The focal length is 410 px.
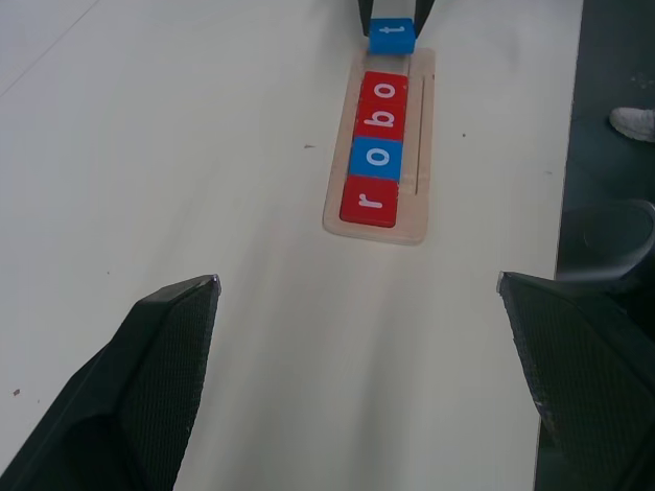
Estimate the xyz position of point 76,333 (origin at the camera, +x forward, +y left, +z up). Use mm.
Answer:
(210, 130, -46)

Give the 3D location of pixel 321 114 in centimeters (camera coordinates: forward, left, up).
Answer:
(27.8, 0.4, 8.9)

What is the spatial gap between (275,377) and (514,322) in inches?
5.32

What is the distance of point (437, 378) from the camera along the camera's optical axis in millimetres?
204

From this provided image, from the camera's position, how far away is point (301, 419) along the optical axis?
193 mm

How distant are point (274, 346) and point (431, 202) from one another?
0.415ft

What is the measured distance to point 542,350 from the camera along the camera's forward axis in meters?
0.083

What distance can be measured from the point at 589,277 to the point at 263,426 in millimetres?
381

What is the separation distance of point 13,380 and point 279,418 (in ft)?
0.446

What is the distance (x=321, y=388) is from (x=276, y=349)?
0.098ft

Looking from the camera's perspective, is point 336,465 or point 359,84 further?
point 359,84

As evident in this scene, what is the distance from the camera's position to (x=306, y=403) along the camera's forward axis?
19.7 centimetres

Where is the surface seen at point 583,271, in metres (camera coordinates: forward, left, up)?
(0.426, -0.270, -0.027)

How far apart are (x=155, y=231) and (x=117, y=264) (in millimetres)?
28

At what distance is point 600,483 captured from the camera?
65 millimetres

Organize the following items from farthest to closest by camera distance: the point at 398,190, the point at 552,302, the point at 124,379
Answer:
the point at 398,190
the point at 552,302
the point at 124,379

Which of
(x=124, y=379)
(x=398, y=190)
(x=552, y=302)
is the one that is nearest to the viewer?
(x=124, y=379)

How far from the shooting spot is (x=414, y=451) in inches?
7.41

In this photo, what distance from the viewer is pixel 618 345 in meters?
0.063

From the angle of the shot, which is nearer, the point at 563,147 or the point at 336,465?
the point at 336,465

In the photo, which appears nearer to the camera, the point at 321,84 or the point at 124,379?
the point at 124,379

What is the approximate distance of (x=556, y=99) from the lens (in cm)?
29.6

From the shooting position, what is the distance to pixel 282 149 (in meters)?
0.265
